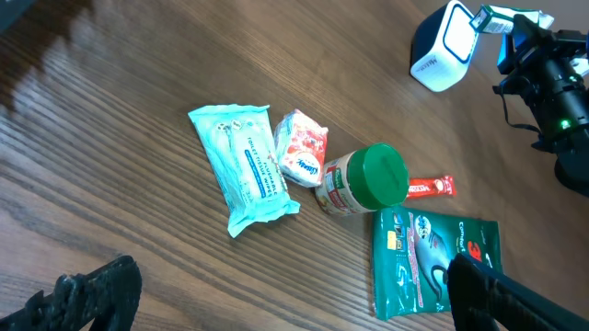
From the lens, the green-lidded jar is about 28.3 centimeters away.
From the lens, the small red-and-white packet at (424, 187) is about 44.5 centimeters away.
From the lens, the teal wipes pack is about 28.5 centimeters away.
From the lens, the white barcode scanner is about 48.3 centimeters away.
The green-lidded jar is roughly 6.1 centimeters across.
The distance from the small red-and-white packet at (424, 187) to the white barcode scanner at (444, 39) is 24.6 centimeters.
